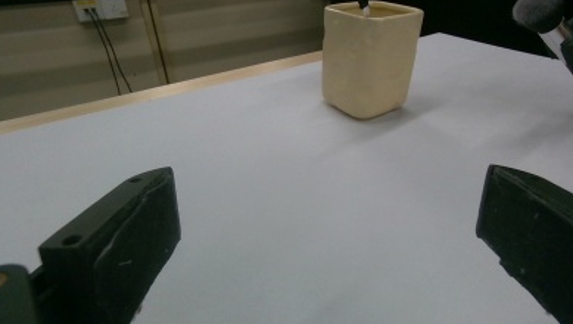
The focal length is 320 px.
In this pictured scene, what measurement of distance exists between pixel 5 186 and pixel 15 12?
3.810ft

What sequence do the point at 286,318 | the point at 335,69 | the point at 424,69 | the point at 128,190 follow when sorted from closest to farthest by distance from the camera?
the point at 128,190 < the point at 286,318 < the point at 335,69 < the point at 424,69

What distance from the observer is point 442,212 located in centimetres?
23.5

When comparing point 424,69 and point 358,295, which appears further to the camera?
point 424,69

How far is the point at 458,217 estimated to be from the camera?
231mm

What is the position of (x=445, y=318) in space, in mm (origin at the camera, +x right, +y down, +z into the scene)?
(86, 85, 171)

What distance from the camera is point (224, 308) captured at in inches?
7.08

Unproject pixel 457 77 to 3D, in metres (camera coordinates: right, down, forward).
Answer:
(0.252, -0.125, 0.459)

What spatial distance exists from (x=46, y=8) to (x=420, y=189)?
138.4 centimetres

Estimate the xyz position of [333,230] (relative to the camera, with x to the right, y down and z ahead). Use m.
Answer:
(0.033, 0.048, 0.225)

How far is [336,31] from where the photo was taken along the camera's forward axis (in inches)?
12.67

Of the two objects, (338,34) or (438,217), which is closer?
(438,217)

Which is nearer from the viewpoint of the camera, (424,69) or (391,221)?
(391,221)

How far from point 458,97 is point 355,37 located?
0.185 meters

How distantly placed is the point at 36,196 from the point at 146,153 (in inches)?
3.53

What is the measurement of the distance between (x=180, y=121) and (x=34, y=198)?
0.150 metres

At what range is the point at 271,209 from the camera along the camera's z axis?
9.57 inches

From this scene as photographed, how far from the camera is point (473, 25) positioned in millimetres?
1060

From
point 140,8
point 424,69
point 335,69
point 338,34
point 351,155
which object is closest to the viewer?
point 351,155

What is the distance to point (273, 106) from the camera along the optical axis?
0.387m

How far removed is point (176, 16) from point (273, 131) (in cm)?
129.6

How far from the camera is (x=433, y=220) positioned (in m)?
0.230

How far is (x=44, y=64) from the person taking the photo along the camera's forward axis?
1.180 m
